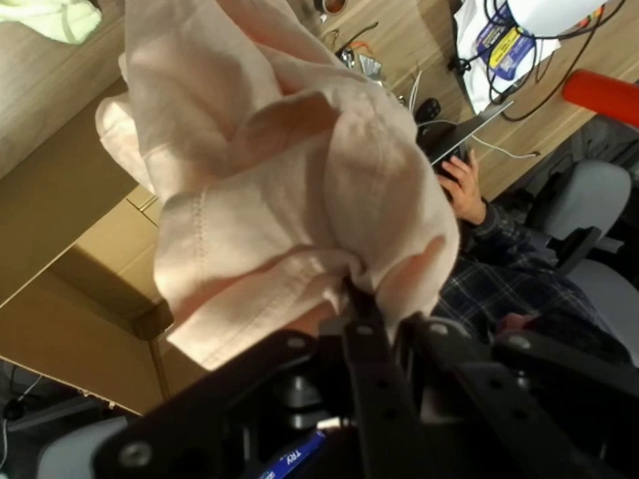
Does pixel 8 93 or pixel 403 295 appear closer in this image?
pixel 403 295

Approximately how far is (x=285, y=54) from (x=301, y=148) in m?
0.06

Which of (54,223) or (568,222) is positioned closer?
(54,223)

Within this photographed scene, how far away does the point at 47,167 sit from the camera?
2.001ft

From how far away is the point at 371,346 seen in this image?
120 mm

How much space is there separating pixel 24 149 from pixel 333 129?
0.64 meters

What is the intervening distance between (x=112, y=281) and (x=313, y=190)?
759 mm

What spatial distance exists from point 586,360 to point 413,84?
902mm

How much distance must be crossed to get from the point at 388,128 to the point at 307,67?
0.06 metres

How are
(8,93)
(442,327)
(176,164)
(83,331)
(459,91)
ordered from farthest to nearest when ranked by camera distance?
1. (459,91)
2. (83,331)
3. (8,93)
4. (176,164)
5. (442,327)

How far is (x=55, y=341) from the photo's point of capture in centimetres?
60.9

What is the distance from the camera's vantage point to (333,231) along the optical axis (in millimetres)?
160

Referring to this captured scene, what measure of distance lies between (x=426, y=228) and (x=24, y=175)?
25.63 inches

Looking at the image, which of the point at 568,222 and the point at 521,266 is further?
the point at 568,222

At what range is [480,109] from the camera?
1.07 metres

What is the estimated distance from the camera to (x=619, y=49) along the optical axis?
122.3 cm

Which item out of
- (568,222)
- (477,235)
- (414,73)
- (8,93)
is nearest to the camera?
(8,93)

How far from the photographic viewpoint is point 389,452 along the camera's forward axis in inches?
3.04

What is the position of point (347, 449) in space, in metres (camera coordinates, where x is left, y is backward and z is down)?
(-0.005, -0.089, 0.038)

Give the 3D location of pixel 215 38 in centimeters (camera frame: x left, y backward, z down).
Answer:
(4.2, -19.5, -8.1)

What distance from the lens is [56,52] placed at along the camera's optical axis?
61.2 centimetres

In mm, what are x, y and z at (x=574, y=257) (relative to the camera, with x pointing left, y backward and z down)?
(-930, -1864, 68)

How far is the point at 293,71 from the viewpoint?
0.641 feet
